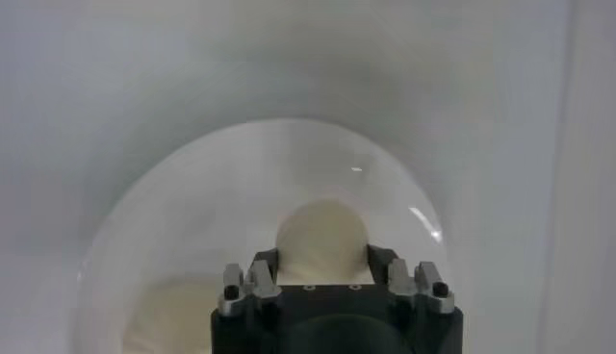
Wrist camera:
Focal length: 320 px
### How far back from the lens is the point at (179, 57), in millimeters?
~242 mm

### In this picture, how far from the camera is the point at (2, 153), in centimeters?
~21.4 cm

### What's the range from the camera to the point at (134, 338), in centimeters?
~23.6 cm

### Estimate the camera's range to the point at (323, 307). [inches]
~5.9 in

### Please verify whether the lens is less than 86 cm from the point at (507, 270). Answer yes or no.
yes

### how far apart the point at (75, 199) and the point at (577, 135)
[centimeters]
~50.2 cm

